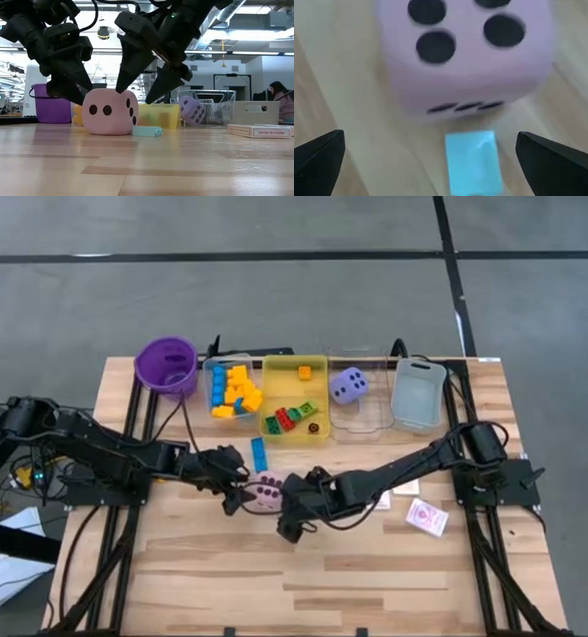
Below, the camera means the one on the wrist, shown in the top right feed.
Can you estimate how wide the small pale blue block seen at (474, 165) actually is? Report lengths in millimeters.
32 mm

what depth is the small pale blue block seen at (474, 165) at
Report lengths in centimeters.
14.8 cm

